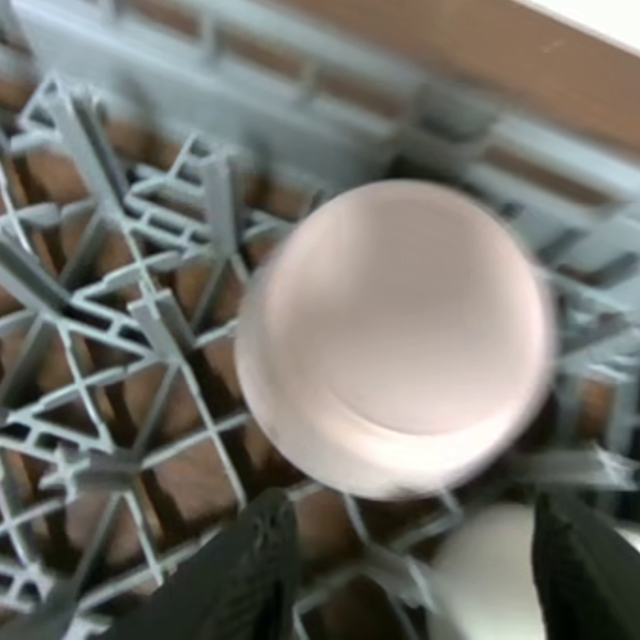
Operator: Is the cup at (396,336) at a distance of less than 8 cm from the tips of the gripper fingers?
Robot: No
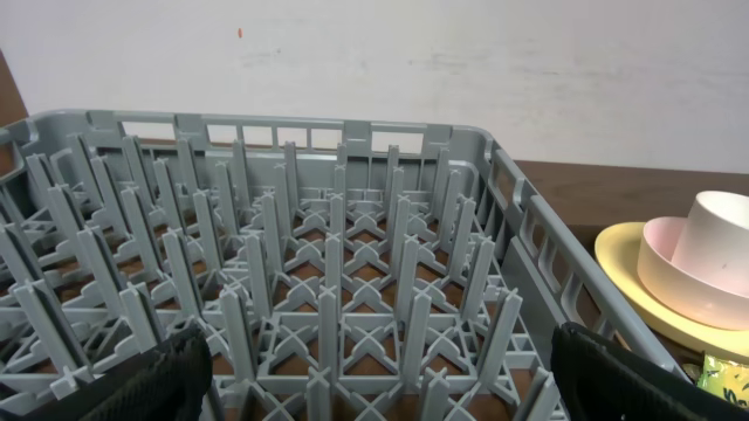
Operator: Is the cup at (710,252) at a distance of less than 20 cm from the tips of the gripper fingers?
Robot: No
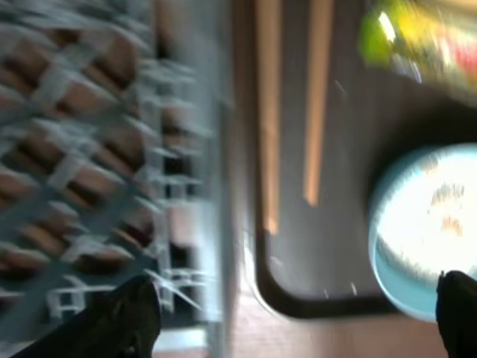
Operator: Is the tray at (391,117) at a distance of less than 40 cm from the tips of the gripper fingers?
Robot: Yes
